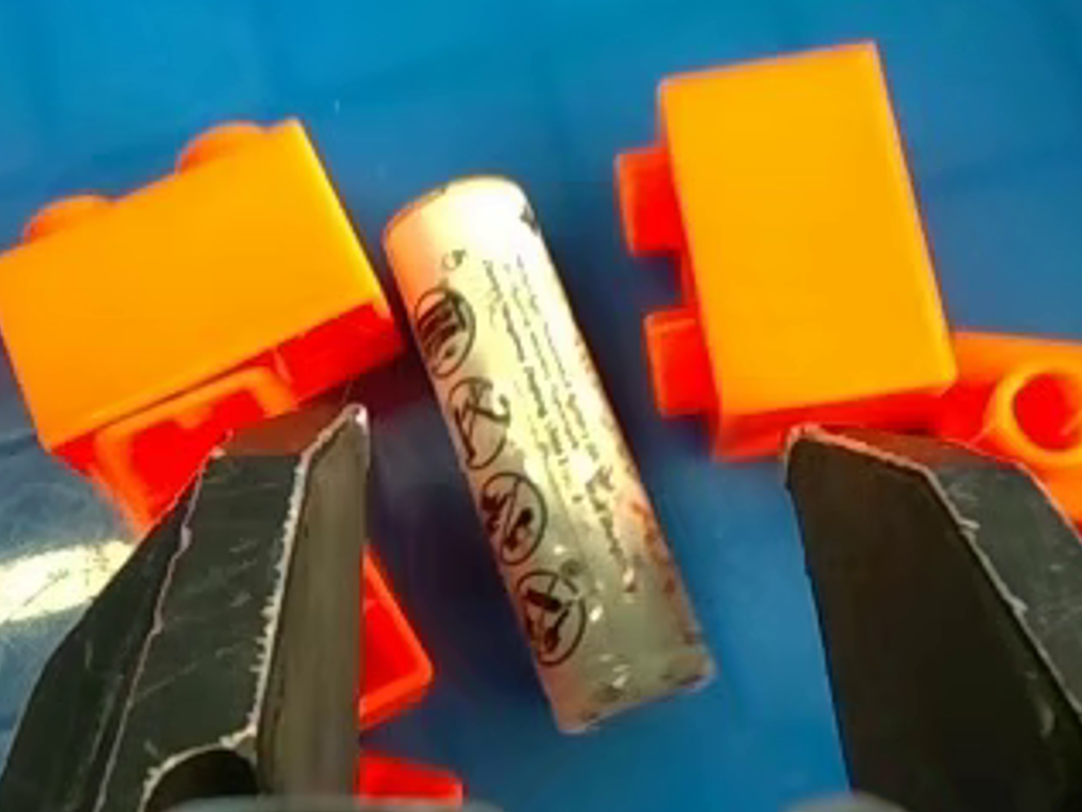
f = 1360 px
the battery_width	13 mm
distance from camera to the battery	107 mm
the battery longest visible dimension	45 mm
